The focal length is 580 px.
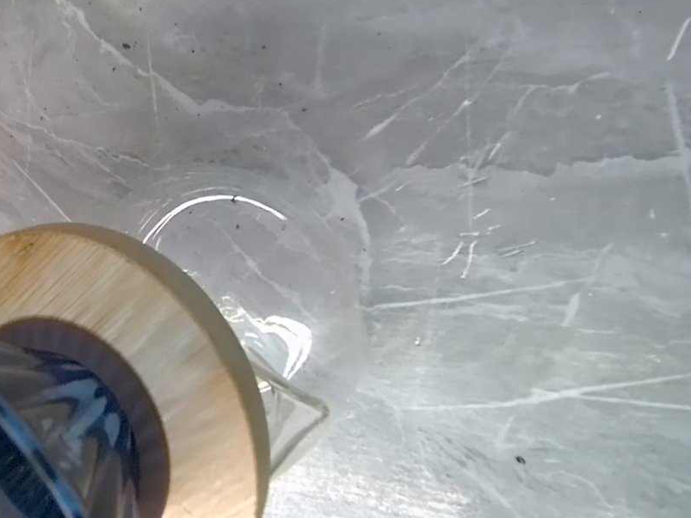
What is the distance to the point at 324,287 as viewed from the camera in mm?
242

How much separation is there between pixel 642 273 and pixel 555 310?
2.6 cm

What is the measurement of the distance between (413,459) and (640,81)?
0.144m

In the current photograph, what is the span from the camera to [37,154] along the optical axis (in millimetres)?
242

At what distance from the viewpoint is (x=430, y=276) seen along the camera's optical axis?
23.8cm

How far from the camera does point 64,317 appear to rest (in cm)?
12.2

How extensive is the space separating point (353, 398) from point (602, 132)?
4.79 inches

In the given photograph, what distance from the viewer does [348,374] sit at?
0.248 metres

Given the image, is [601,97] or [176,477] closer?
[176,477]

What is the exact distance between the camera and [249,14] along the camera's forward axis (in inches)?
8.80

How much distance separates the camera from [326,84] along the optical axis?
0.744ft

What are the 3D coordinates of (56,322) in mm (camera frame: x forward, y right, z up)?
(122, -66, -14)

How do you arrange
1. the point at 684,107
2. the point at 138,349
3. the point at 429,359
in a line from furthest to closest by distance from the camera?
1. the point at 429,359
2. the point at 684,107
3. the point at 138,349

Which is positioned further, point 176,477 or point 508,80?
point 508,80

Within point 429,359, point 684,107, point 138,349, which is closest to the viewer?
point 138,349

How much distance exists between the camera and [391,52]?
223mm

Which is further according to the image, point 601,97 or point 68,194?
point 68,194

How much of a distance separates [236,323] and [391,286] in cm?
6.4

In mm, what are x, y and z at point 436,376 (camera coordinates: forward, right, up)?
(245, 30, -41)

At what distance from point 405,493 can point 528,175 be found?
0.123m

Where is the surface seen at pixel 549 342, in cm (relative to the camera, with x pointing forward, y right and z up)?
(23.9, 6.4, -2.7)

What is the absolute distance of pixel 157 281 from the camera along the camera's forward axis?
4.70 inches

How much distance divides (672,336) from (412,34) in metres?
0.124
